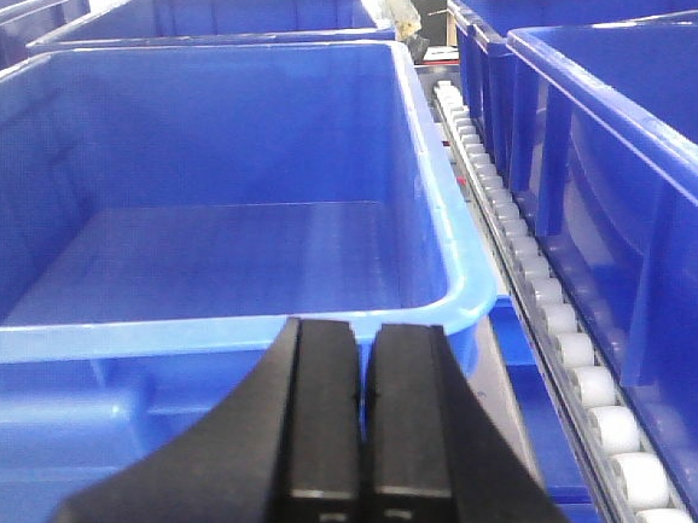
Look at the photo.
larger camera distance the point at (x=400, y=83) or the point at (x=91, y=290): the point at (x=91, y=290)
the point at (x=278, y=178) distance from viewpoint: 576 mm
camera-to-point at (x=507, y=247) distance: 564 mm
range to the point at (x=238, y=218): 570 mm
